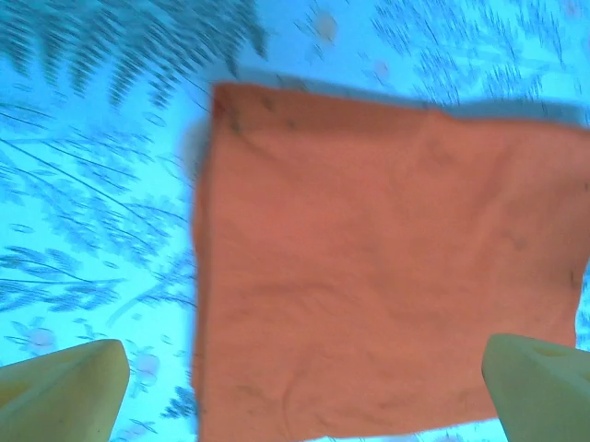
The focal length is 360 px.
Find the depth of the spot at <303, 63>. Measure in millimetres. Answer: The depth is 207mm.
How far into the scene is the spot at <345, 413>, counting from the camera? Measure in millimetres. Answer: I'd estimate 233mm.
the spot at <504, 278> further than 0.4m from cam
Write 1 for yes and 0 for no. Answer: 0
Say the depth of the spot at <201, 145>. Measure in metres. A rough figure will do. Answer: It's 0.20m away.
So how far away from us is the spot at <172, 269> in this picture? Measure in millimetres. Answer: About 208mm from the camera.
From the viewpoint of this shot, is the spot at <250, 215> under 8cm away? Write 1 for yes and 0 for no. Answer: 0
